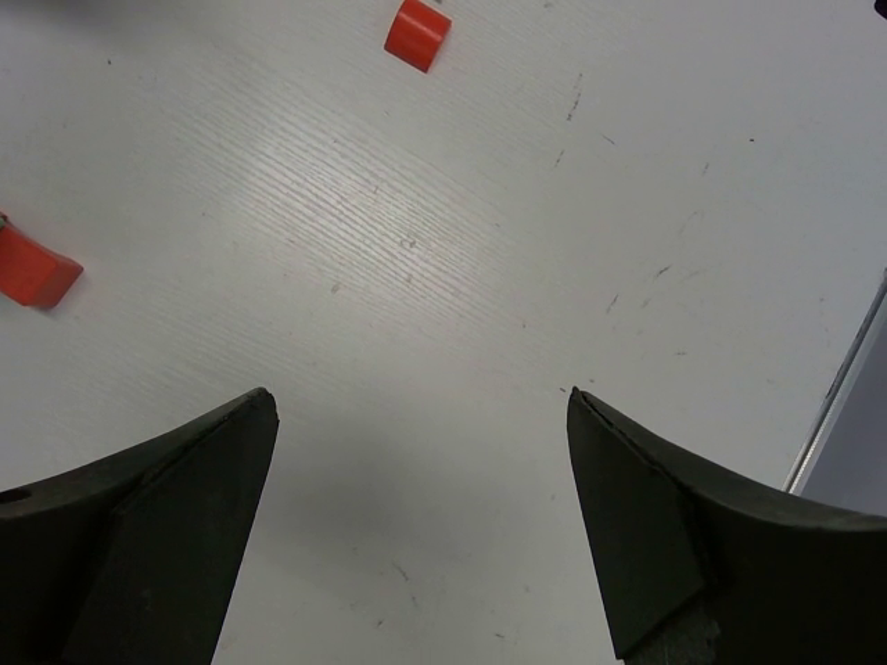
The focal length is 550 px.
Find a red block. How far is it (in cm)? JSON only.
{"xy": [38, 276], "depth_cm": 28.8}
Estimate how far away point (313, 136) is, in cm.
33.5
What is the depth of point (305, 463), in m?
0.34
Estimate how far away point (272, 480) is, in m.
0.34
